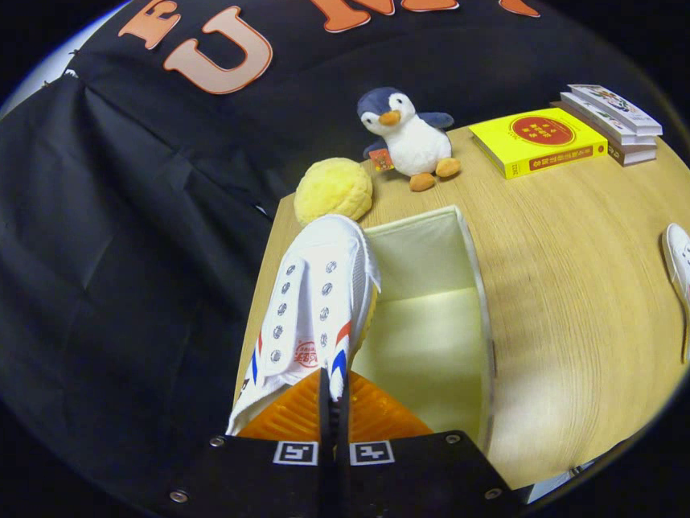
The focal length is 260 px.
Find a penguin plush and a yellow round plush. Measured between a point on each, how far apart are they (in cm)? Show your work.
Penguin plush: at (409, 137), depth ≈ 40.0 cm
Yellow round plush: at (334, 191), depth ≈ 44.3 cm
Gap in the image plane ≈ 17.3 cm
Depth gap = 44.3 - 40.0 = 4.3 cm
Total distance = √(gap in the image plane² + depth gap²) = √(17.3² + 4.3²) = 17.8 cm
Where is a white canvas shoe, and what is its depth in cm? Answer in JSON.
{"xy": [317, 302], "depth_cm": 16.2}
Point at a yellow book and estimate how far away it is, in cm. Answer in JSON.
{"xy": [538, 142], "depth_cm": 31.7}
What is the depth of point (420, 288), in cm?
32.2
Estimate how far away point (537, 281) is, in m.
0.259
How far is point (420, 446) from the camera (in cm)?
6.2
